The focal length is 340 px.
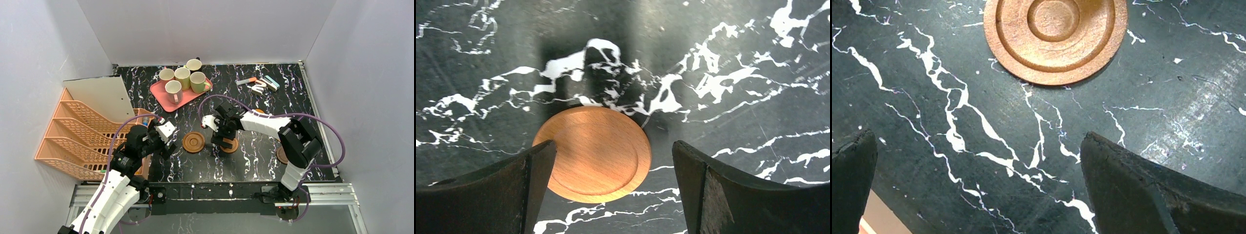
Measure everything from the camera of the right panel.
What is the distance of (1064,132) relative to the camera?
0.881 ft

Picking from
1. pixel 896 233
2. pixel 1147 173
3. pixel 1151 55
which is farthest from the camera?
pixel 1151 55

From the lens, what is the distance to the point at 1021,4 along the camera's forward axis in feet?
0.884

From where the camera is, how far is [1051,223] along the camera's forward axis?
0.863ft

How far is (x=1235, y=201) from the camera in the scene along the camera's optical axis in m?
0.082

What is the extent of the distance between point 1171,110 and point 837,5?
0.297 m

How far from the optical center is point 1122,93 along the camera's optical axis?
269mm

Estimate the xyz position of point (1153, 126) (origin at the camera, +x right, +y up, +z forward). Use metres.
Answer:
(0.082, -0.006, 0.267)

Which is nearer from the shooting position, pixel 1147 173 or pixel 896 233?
pixel 1147 173

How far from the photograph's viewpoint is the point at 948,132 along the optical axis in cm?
27.1

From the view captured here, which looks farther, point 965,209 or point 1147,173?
point 965,209

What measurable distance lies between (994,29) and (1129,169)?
0.191 meters

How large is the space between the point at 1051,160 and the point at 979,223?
0.073m

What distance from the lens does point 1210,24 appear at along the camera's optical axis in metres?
0.272

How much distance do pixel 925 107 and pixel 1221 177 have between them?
22.4 cm

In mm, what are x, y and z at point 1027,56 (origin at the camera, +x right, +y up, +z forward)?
(-9, 47, 265)

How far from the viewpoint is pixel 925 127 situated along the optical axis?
27.2cm

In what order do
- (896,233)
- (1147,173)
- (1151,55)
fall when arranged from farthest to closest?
1. (1151,55)
2. (896,233)
3. (1147,173)

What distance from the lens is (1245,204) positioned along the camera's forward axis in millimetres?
80

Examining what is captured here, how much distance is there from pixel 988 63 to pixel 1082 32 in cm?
7.7

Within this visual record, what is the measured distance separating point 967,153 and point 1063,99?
0.283 feet

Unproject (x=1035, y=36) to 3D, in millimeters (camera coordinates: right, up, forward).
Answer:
(-3, 63, 269)

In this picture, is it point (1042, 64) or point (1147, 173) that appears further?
point (1042, 64)
